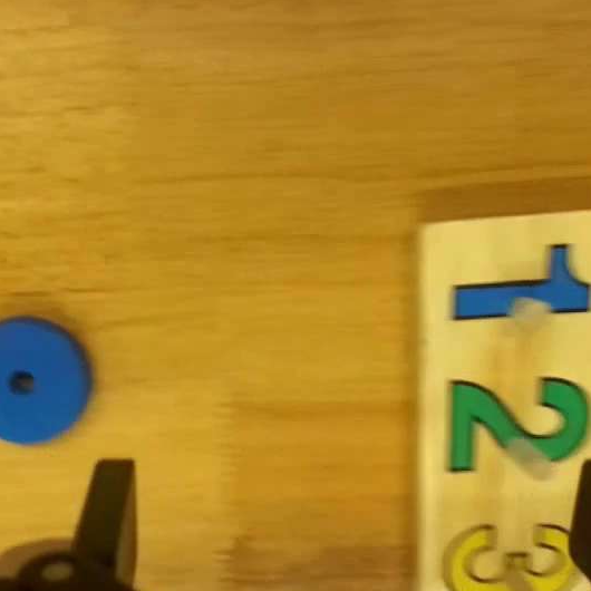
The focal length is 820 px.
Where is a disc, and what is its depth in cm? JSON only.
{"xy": [23, 412], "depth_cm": 24.6}
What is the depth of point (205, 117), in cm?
23.0
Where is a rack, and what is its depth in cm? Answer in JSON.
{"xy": [517, 355], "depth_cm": 24.3}
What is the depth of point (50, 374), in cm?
24.3
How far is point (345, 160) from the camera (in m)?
0.232
